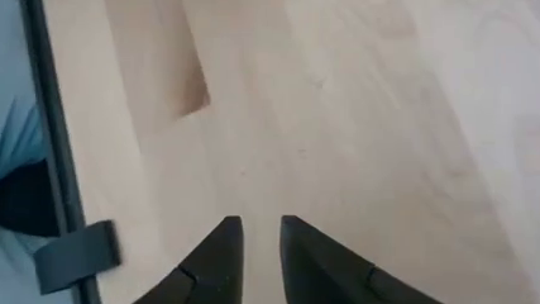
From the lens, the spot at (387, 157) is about 17.1 centimetres away.
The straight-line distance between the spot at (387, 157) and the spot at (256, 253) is 6.9 centimetres.
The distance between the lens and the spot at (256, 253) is 18.2 centimetres.
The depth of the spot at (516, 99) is 16.0 centimetres.
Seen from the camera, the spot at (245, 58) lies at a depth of 19.6 centimetres.
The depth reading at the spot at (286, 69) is 18.9 centimetres.
